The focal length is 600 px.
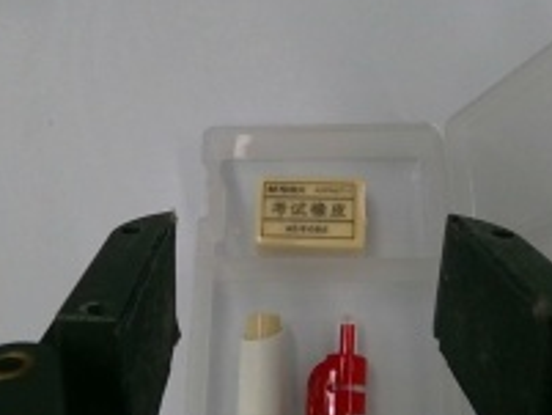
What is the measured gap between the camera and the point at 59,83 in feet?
0.708

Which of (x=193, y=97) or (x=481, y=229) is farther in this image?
(x=193, y=97)

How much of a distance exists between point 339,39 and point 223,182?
0.068 metres

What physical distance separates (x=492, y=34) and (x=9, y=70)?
0.176m

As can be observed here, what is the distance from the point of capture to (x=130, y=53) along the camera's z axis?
219mm

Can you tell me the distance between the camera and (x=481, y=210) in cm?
18.7

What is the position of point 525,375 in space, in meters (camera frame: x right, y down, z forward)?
(0.031, 0.021, 0.075)

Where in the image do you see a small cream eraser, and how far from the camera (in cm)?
[308,215], 17.7 cm

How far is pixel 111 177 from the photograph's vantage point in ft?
0.657

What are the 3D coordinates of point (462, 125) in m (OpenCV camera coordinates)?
(0.061, -0.027, 0.199)

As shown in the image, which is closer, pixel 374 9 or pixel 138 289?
pixel 138 289

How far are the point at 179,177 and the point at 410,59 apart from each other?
0.090 m

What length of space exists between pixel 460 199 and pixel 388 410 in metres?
0.068

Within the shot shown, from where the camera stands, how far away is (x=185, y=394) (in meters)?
0.173

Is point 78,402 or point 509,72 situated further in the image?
point 509,72

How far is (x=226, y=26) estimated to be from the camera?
8.68 inches

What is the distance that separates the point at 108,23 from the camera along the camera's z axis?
0.737 feet

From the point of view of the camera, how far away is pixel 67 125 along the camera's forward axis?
0.209 metres
